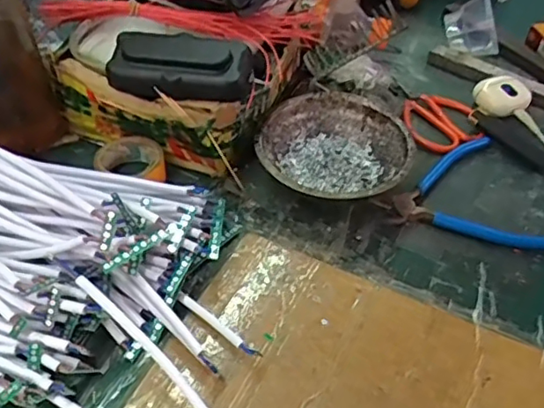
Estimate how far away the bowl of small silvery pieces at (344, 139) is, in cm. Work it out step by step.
Edge pixels: (254, 145), (415, 146)
Real span ≈ 13.4 cm
Span in pixels = √((415 - 254)² + (146 - 145)²) = 161 px
Focal length ≈ 590 px
Distance from the camera = focal length · real span / span in pixels = 590 · 13.4 / 161 = 49.1 cm
